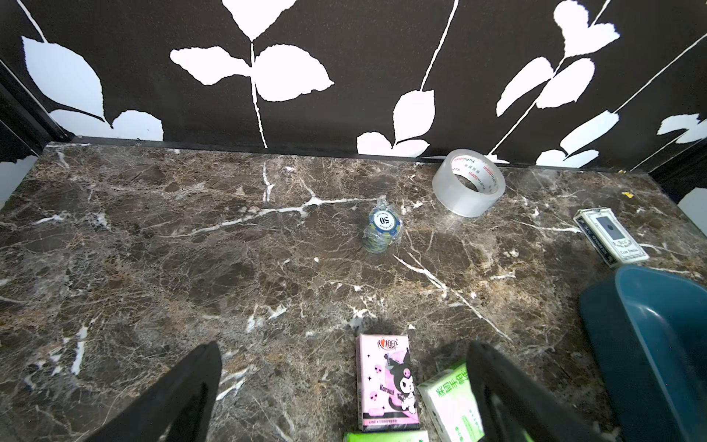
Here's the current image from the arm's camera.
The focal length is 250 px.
Q1. Check whether the translucent grey tape roll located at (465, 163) lies right of the TCP.
A1. yes

Q2. How much does the wrist need to advance for the fingertips to be even with the translucent grey tape roll in m? Leave out the unit.
A2. 0.351

